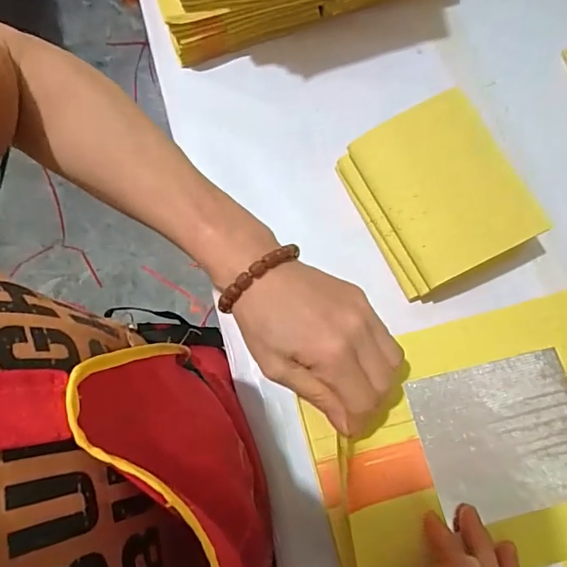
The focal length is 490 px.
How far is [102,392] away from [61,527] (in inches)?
1.95

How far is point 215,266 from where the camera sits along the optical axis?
0.28m

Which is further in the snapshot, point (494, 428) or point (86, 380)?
point (494, 428)

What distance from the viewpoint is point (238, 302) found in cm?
27.6

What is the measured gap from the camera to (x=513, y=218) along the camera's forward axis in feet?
1.31

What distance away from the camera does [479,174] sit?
1.341ft

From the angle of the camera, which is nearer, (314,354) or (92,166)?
(314,354)

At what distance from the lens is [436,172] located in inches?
16.63

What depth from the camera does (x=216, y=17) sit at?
48.5cm

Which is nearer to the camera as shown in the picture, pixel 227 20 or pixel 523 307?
pixel 523 307

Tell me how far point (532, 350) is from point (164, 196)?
0.26 meters

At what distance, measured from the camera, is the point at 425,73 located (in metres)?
0.53

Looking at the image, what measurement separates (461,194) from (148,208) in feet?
0.87

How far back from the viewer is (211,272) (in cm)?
27.9

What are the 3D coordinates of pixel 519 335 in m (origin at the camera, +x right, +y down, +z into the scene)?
(0.158, 0.035, 0.326)

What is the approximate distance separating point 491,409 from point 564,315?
3.23 inches

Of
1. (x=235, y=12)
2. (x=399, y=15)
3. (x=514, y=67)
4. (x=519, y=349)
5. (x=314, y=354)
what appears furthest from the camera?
(x=514, y=67)

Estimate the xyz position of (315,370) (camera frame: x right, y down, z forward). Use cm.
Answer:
(1.7, 4.6, 25.6)

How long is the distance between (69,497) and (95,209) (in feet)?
4.88

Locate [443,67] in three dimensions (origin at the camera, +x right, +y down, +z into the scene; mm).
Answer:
(174, -234, 529)

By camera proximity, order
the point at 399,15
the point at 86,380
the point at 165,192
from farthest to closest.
the point at 399,15
the point at 165,192
the point at 86,380

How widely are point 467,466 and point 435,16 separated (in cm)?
50.5

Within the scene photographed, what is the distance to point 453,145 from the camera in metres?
0.42
